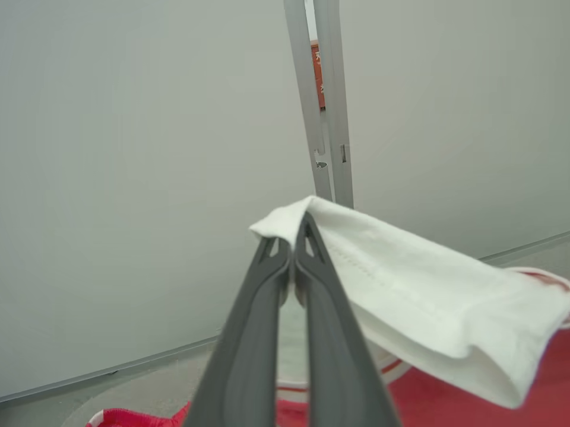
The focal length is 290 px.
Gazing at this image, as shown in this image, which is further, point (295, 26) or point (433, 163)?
point (433, 163)

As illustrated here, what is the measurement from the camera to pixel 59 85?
1.393 ft

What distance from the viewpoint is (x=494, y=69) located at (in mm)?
532

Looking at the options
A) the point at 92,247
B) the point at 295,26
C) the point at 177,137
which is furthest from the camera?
the point at 92,247

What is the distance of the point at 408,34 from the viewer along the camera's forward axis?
0.477 metres

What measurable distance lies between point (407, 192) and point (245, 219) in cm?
36.2

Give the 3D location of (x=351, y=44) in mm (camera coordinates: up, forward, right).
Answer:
(283, 471, 112)

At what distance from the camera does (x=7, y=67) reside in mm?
398

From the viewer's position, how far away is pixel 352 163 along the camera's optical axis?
1.931 feet

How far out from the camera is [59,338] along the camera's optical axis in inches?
27.00

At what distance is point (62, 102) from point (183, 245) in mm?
330

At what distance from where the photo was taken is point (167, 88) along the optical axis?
457 millimetres

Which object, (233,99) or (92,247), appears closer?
(233,99)

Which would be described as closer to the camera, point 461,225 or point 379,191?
point 379,191

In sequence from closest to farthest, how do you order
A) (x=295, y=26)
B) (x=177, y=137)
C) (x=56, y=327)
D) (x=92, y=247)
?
1. (x=295, y=26)
2. (x=177, y=137)
3. (x=92, y=247)
4. (x=56, y=327)

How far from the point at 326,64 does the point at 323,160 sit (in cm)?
17.4

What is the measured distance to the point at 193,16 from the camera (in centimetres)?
41.3

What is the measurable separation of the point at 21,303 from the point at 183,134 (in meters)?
0.538

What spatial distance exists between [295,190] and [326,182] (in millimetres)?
67

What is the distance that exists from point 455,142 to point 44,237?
2.786 feet

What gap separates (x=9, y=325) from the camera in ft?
2.095

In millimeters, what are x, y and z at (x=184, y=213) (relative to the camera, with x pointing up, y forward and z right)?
(1, 578, -201)

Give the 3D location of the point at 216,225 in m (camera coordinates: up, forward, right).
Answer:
(-0.025, 0.607, -0.143)
